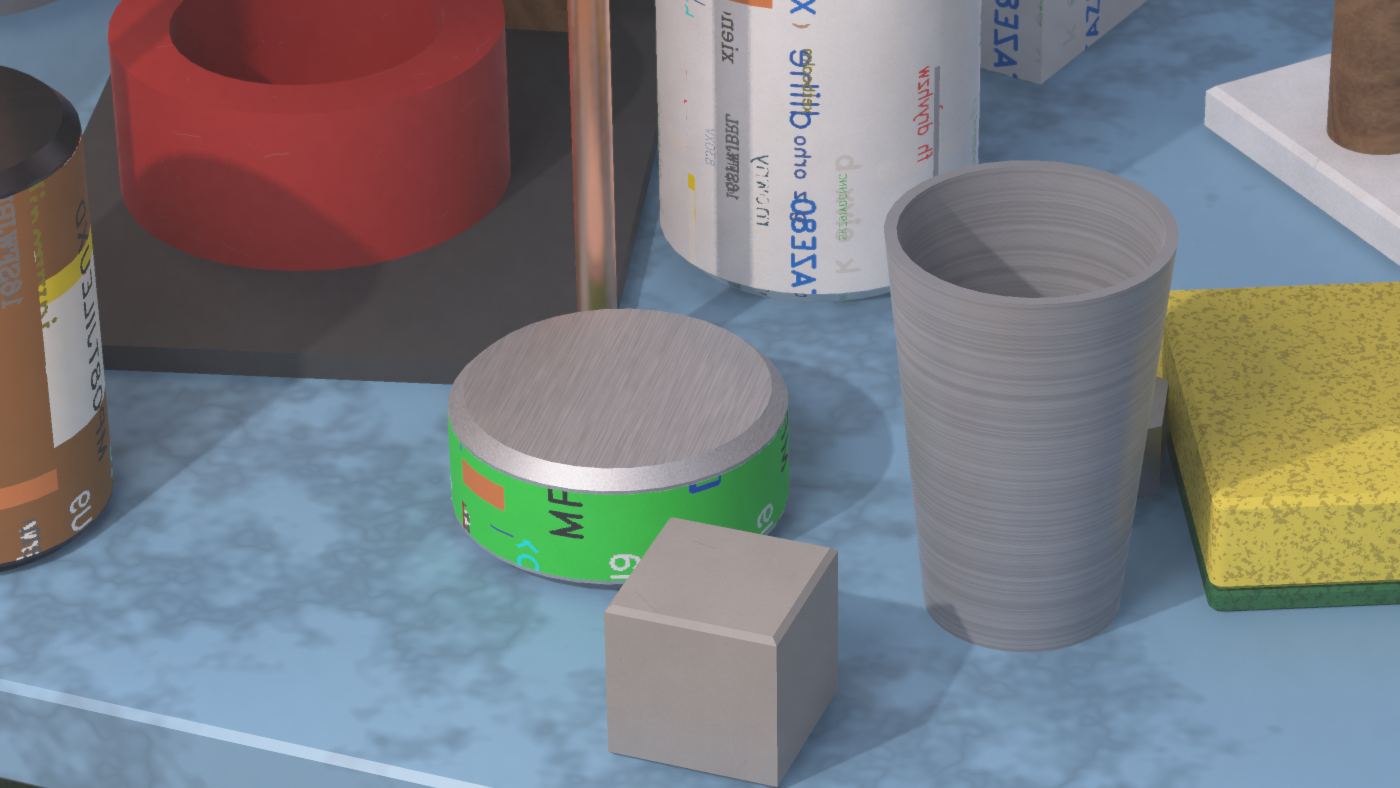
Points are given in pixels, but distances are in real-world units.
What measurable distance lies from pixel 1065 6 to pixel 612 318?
241 millimetres

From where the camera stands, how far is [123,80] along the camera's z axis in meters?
1.301

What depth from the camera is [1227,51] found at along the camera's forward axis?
141.9 centimetres

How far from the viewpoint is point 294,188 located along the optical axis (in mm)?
1286

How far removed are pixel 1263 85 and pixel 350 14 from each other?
0.261m

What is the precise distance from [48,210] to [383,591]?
125mm

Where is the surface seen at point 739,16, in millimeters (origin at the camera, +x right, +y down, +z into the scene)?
(10, -99, 1251)

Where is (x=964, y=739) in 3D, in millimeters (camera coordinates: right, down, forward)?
(62, 81, 1121)

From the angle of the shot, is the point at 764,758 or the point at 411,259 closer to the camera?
the point at 764,758

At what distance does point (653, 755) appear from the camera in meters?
1.112

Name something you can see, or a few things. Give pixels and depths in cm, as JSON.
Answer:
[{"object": "can", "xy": [614, 440], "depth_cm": 117.0}]

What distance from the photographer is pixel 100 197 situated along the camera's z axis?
133.6 centimetres

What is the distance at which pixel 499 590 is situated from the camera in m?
1.177

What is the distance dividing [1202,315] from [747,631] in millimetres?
196

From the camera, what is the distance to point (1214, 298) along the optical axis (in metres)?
1.231

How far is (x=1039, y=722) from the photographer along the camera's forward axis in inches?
44.34

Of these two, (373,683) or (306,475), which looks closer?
(373,683)

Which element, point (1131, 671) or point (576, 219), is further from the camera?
point (576, 219)
